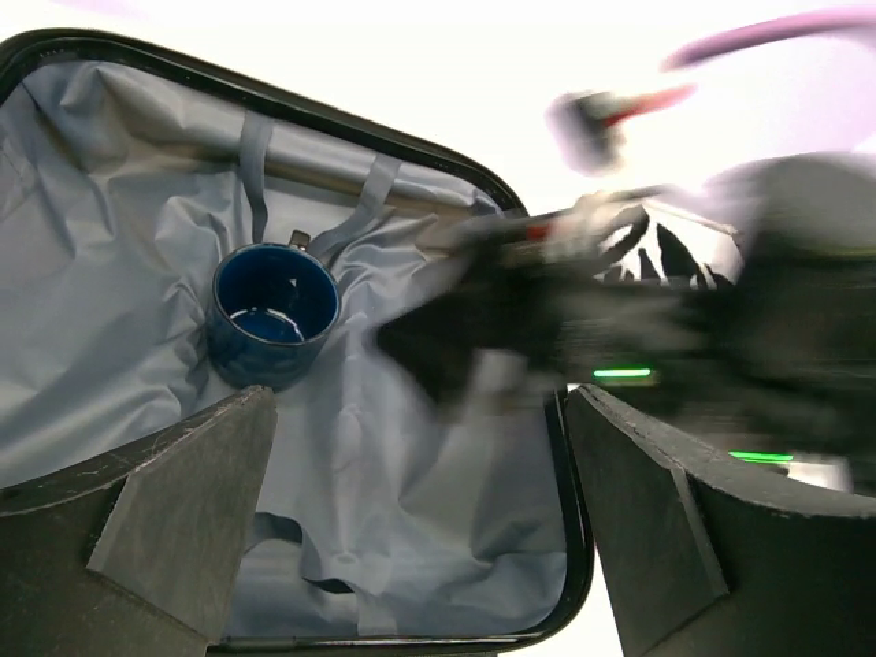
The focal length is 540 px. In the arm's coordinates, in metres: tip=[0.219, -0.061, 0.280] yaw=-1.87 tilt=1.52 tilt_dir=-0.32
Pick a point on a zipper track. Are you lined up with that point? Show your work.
Zipper track: at (29, 51)
Where the gripper would land if it went straight down: (267, 580)
Gap right in the picture ≈ -0.234 m
Gap up in the picture ≈ 0.303 m
Picture right, in the arm's axes = (cos(yaw), sin(yaw)) = (cos(-1.87), sin(-1.87)) = (-0.295, -0.956)
Picture up, in the arm's axes = (-sin(yaw), cos(yaw)) = (0.956, -0.295)
Move = gap right × picture right + gap up × picture up = -0.234 × (-0.295, -0.956) + 0.303 × (0.956, -0.295) = (0.359, 0.134) m
Target = tip + move = (0.219, -0.061) + (0.359, 0.134) = (0.578, 0.073) m
Distance to move = √(0.359² + 0.134²) = 0.383 m
Lined up (within 0.02 m)? 0.383 ≥ 0.02, so no
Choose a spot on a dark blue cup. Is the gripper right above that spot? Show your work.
Dark blue cup: at (275, 308)
Where the gripper would land if it went straight down: (267, 580)
Gap right in the picture ≈ -0.032 m
Gap up in the picture ≈ 0.206 m
Picture right, in the arm's axes = (cos(yaw), sin(yaw)) = (cos(-1.87), sin(-1.87)) = (-0.295, -0.956)
Picture up, in the arm's axes = (-sin(yaw), cos(yaw)) = (0.956, -0.295)
Move = gap right × picture right + gap up × picture up = -0.032 × (-0.295, -0.956) + 0.206 × (0.956, -0.295) = (0.206, -0.030) m
Target = tip + move = (0.219, -0.061) + (0.206, -0.030) = (0.425, -0.091) m
Distance to move = √(0.206² + (-0.030)²) = 0.208 m
Lined up (within 0.02 m)? 0.208 ≥ 0.02, so no
